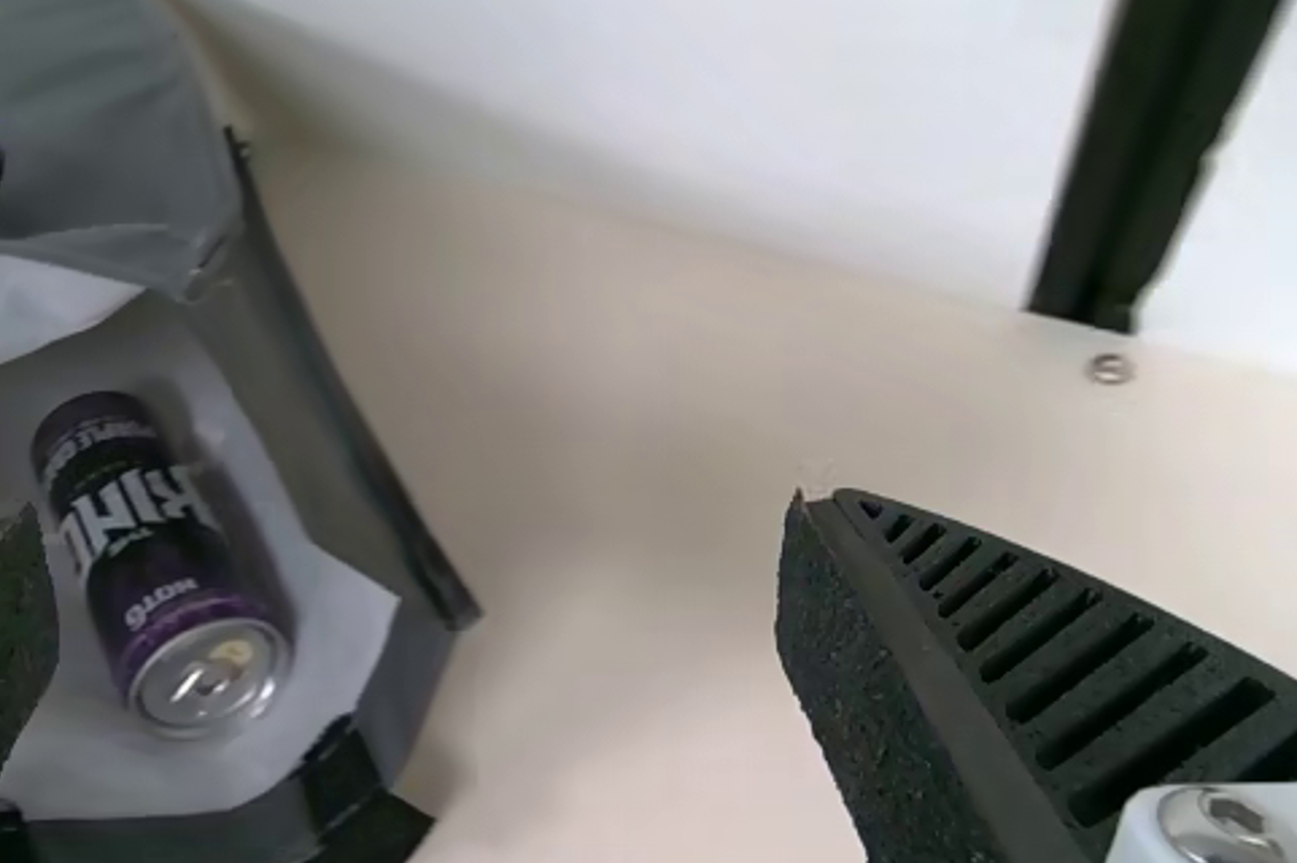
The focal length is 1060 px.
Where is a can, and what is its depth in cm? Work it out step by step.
Position in the image: (195, 645)
Edges: (86, 601), (220, 526)
Span in pixels = √((220 - 86)² + (601 - 526)²) = 154 px
Real span ≈ 5.2 cm
Depth = focal length · real span / span in pixels = 1060 · 5.2 / 154 = 35.8 cm
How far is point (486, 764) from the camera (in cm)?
37.2
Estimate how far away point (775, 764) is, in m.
0.35
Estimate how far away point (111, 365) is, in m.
0.47
